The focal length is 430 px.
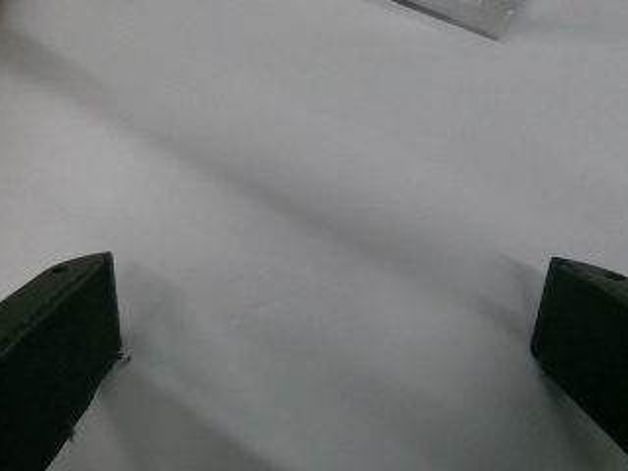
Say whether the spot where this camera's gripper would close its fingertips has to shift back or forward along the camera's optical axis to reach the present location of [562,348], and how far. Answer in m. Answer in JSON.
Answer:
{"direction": "back", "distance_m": 0.032}

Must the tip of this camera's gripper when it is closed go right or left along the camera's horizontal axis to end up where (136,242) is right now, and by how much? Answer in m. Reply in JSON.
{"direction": "left", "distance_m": 0.047}

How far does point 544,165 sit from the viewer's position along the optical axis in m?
0.128

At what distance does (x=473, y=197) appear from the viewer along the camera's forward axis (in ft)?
0.400

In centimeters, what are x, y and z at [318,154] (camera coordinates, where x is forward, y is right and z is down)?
(12.5, 0.1, -2.4)

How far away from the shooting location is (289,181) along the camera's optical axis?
0.395 ft

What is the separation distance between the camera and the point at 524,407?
0.325ft

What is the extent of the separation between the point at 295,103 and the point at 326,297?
63mm

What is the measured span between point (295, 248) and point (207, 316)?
2.8 cm

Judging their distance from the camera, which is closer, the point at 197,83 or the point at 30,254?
the point at 30,254

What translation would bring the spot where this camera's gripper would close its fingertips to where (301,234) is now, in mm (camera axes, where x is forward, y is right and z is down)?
(1, -4, -7)

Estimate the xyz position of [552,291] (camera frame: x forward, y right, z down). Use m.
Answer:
(0.083, 0.044, 0.010)

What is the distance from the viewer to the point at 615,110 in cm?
13.8

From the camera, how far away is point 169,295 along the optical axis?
10.5 cm

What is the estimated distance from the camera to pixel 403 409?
0.097 metres

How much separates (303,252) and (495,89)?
3.28 inches

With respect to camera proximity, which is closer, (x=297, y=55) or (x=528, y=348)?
(x=528, y=348)

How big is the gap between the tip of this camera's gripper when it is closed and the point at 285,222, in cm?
1.3

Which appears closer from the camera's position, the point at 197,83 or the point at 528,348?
the point at 528,348

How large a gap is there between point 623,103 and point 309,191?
0.104 m

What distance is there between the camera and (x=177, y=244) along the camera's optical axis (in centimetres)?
11.0

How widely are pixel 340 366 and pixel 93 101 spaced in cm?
10.8

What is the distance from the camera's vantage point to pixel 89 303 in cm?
7.0

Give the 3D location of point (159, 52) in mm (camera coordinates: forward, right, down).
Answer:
(138, -52, -61)

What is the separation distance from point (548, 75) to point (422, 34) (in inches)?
1.67
